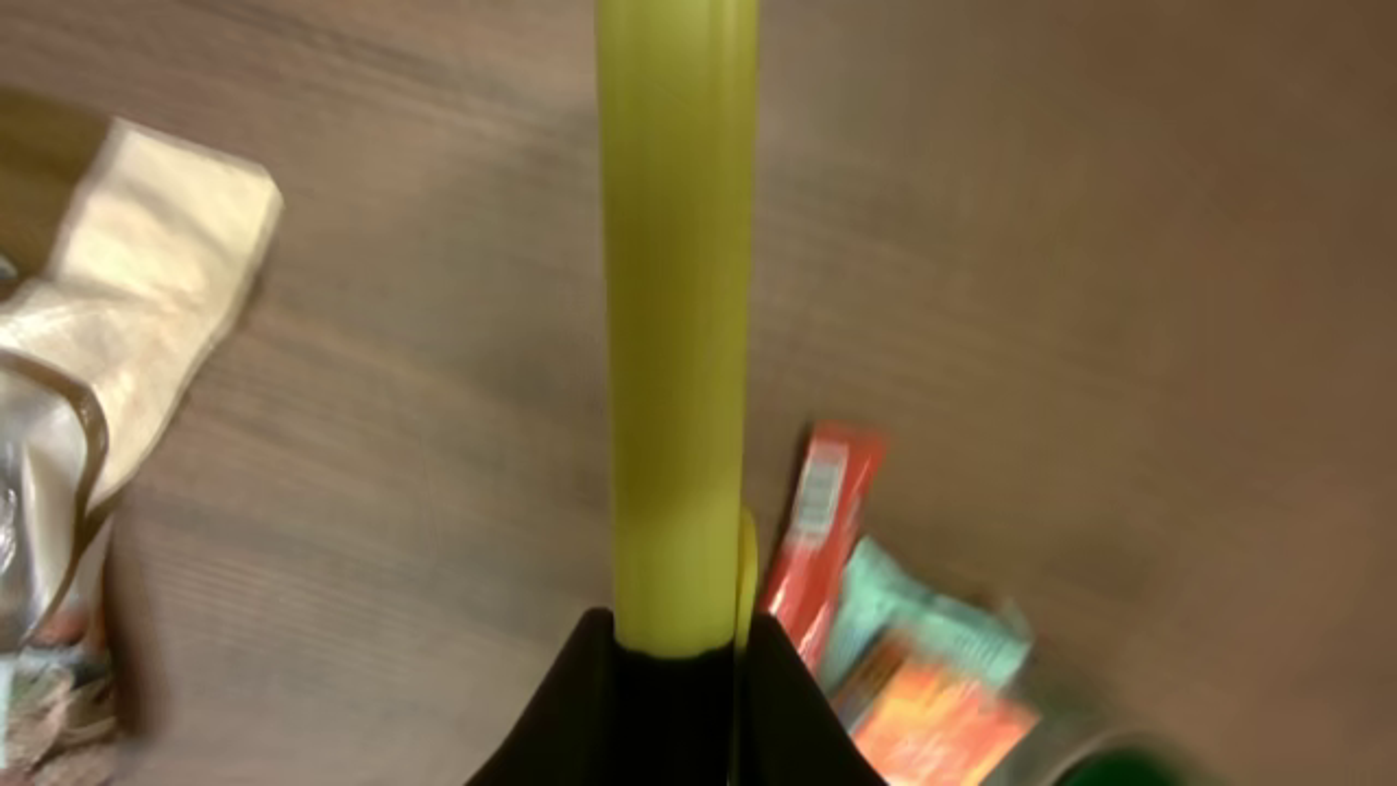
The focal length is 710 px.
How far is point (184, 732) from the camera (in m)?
0.25
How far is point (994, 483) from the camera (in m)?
0.28
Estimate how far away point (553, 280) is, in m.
0.24
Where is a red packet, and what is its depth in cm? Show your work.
Position in the image: (841, 450)
Endpoints: (787, 534), (848, 553)
Size in the image = sqrt((848 - 787)**2 + (553 - 534)**2) = 64 px
Real size ~ 2.4 cm
Depth = focal length * real size / size in the image = 710 * 2.4 / 64 = 26.6 cm
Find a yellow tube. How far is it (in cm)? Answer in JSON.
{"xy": [677, 44], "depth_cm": 5.5}
